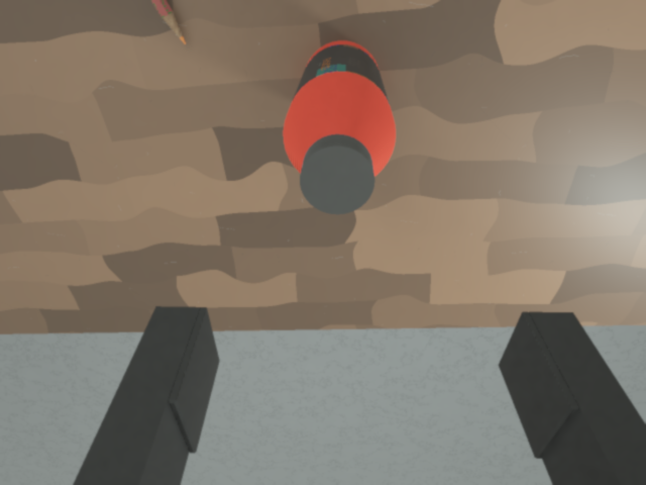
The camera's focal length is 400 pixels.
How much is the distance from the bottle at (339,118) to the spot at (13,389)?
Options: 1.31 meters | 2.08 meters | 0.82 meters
2.08 meters
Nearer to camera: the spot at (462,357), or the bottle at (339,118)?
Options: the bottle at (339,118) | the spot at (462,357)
the bottle at (339,118)
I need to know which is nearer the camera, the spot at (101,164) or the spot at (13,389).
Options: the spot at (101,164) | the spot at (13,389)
the spot at (101,164)
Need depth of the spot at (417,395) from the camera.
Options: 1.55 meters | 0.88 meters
1.55 meters
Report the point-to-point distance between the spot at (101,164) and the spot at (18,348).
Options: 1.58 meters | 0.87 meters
1.58 meters
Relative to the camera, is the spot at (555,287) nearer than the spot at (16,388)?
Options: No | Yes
Yes
